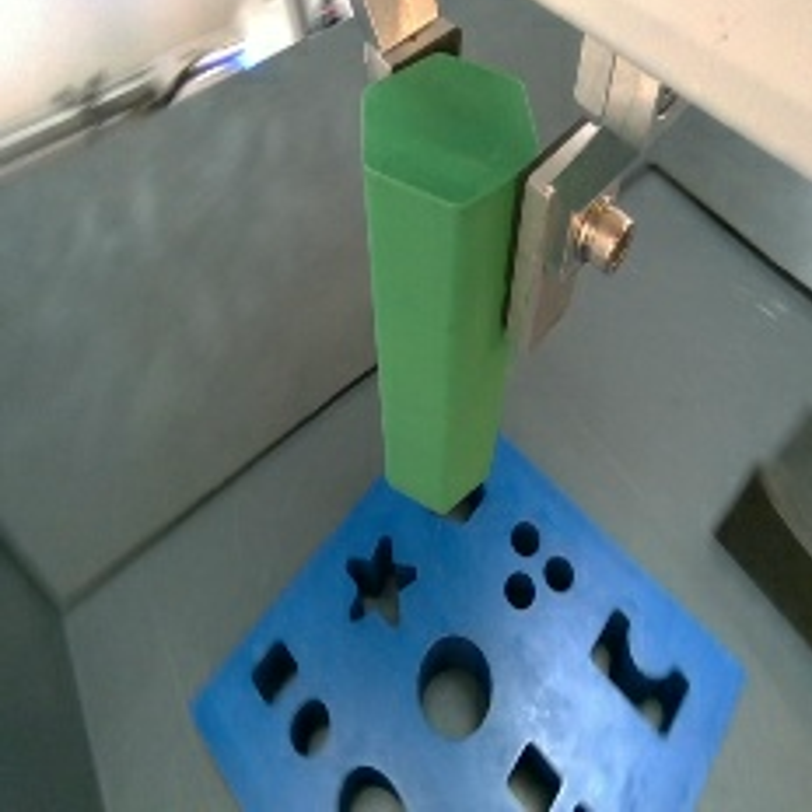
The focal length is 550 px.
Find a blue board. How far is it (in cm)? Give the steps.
Position in the image: (512, 659)
Endpoints: (260, 626), (698, 626)
Size in pixels = 698 - 260 = 438 px
True size ≈ 26.3 cm
Depth = focal length * true size / size in pixels = 550 * 26.3 / 438 = 33.0 cm
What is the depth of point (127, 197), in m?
0.388
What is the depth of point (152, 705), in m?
0.358
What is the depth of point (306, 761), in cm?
29.6
